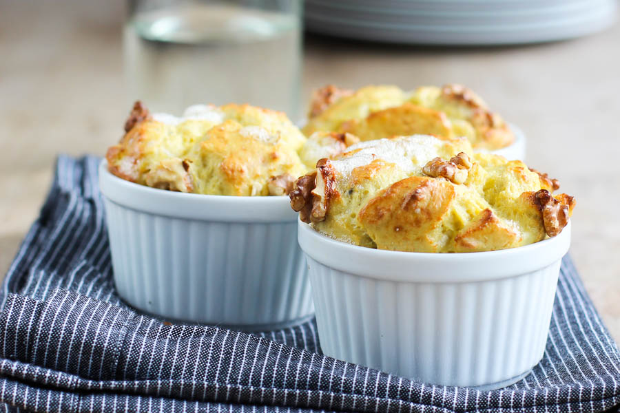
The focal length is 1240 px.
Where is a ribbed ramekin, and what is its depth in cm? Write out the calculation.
Location: (435, 308)
Edges: (313, 298), (549, 316)
Span in pixels = sqrt((549 - 313)^2 + (316 - 298)^2) = 237 px
True span: about 8.0 cm
Depth = focal length * true span / span in pixels = 1240 * 8.0 / 237 = 41.9 cm
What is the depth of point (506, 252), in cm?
40.6
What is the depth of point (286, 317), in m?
0.49
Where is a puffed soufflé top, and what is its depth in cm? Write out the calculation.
Location: (428, 197)
Edges: (292, 191), (573, 205)
Span in pixels = sqrt((573 - 292)^2 + (205 - 191)^2) = 281 px
True span: about 9.6 cm
Depth = focal length * true span / span in pixels = 1240 * 9.6 / 281 = 42.4 cm
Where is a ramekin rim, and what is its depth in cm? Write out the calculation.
Location: (432, 259)
Edges: (302, 249), (560, 257)
Span in pixels = sqrt((560 - 302)^2 + (257 - 249)^2) = 258 px
True span: about 8.5 cm
Depth = focal length * true span / span in pixels = 1240 * 8.5 / 258 = 40.9 cm
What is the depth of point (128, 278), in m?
0.50
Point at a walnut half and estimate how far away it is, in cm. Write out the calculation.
Location: (314, 193)
Edges: (302, 221), (327, 159)
Span in pixels = sqrt((327 - 302)^2 + (221 - 159)^2) = 67 px
True span: about 2.3 cm
Depth = focal length * true span / span in pixels = 1240 * 2.3 / 67 = 42.6 cm
